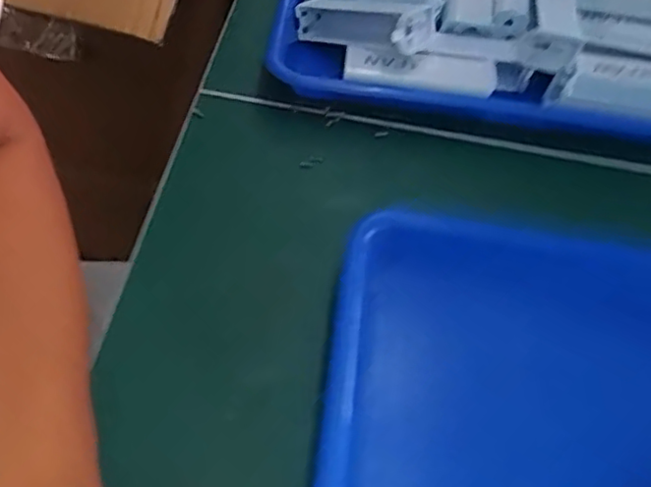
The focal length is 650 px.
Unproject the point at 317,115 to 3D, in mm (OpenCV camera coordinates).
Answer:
(-7, -88, 456)

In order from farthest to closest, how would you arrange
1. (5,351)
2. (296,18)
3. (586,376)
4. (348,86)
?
(296,18), (348,86), (586,376), (5,351)

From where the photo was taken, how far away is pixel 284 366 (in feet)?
1.178

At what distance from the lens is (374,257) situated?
0.368 meters

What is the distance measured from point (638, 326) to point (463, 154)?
0.155 m

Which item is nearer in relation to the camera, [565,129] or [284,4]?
[565,129]

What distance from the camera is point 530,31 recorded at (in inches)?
18.41

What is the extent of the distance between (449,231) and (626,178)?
0.549ft

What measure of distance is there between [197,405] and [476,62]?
29.4 centimetres

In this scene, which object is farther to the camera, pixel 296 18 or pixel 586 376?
pixel 296 18

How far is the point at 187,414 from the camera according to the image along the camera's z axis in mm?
376

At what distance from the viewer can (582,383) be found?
371 mm

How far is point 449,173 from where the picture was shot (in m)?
0.455

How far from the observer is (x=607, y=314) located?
0.374 m

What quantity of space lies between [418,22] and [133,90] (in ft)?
1.282

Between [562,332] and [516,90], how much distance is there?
0.633 feet

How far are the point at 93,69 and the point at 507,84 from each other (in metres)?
0.474

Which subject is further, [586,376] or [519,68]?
[519,68]

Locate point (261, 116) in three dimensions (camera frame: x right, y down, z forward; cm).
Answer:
(-4.6, -8.8, 45.2)

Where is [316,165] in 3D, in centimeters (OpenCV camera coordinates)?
(-0.7, -5.0, 42.7)

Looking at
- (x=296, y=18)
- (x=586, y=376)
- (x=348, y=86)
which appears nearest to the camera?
(x=586, y=376)

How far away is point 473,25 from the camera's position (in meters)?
0.483

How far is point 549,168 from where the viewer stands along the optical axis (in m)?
0.461
